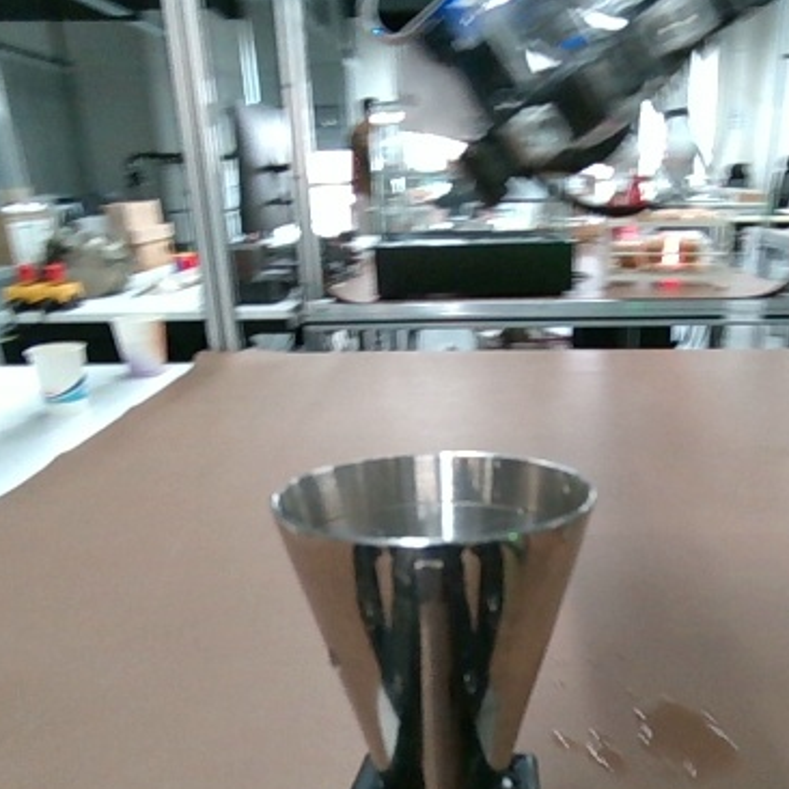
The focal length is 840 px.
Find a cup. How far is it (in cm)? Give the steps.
Pixel: (59, 361)
Edges: (54, 343), (58, 409)
Apparent span = sqrt((58 - 54)**2 + (409 - 343)**2) = 66 px
Physical span ~ 8.6 cm
Depth = focal length * physical span / apparent span = 840 * 8.6 / 66 = 109.5 cm
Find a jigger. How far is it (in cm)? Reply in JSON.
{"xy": [434, 561], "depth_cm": 9.9}
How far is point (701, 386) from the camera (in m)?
1.15
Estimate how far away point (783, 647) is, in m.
0.52
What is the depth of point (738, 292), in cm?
200.7
